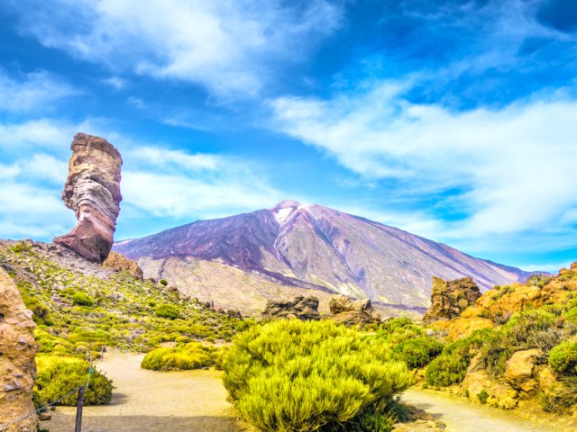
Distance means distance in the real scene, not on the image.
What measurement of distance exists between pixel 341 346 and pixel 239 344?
10.4 feet

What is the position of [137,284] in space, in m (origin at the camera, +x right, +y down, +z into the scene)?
(-23.00, 10.50, 54.66)

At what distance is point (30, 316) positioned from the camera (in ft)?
19.6

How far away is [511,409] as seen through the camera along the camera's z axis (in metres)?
9.90

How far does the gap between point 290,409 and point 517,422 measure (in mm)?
6386

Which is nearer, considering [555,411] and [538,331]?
[555,411]

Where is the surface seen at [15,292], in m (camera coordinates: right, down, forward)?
(-4.42, 1.25, 5.82)

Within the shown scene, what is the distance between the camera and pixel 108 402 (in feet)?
39.4

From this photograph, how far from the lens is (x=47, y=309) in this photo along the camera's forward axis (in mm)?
31125

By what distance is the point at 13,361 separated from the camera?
5.46m

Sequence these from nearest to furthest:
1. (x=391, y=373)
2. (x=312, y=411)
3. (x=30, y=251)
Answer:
(x=312, y=411)
(x=391, y=373)
(x=30, y=251)

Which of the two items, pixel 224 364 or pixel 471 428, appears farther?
pixel 224 364

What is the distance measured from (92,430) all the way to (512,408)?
11.0m

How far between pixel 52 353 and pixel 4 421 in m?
16.3

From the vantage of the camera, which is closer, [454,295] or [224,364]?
[224,364]

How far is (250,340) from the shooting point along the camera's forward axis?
10.4 meters

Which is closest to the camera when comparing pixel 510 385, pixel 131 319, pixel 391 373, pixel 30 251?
pixel 391 373

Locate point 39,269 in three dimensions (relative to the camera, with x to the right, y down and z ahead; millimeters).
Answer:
(-31732, 6828, 45688)

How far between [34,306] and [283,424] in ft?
98.9

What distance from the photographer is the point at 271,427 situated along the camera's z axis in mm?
6539

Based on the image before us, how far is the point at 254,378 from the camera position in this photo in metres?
7.66

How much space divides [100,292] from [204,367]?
2992cm

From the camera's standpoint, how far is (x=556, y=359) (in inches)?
368
